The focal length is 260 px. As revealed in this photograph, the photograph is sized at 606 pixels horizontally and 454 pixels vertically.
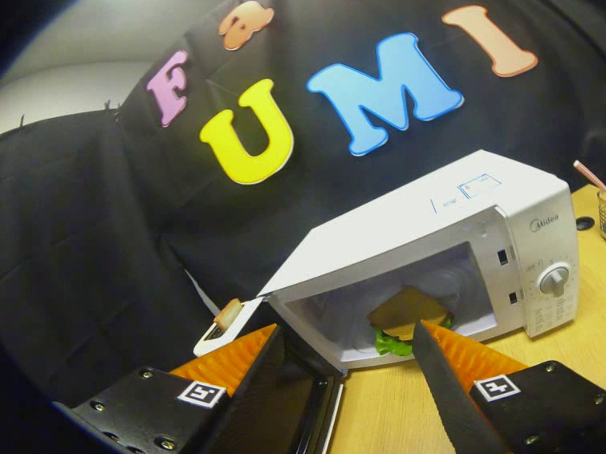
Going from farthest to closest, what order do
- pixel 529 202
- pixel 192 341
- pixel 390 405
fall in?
1. pixel 192 341
2. pixel 390 405
3. pixel 529 202

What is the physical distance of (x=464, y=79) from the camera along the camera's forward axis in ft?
1.507

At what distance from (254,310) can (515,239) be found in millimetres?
301

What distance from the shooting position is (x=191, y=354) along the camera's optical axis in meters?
0.880

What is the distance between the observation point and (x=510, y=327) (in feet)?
0.817

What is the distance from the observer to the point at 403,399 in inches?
10.88

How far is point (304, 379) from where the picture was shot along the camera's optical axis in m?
0.315

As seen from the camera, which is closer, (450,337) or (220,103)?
(450,337)

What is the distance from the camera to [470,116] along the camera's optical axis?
49.6cm

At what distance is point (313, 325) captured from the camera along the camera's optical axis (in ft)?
1.187

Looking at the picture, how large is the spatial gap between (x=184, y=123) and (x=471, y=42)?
3.207 ft

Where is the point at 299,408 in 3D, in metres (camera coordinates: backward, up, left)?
(-0.272, -0.278, 0.018)

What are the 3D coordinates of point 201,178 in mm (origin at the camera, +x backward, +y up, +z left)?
(-878, 194, 369)

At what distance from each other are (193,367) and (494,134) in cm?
73.1

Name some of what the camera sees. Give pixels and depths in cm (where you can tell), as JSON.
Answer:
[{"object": "round dial", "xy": [555, 279], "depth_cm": 17.0}, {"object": "sandwich", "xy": [406, 318]}, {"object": "white microwave", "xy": [469, 222], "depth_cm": 21.1}, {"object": "thin pink stick", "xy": [590, 176]}]

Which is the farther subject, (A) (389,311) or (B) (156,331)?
(B) (156,331)

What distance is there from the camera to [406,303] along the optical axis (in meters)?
0.365

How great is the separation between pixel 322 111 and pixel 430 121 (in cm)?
28.7
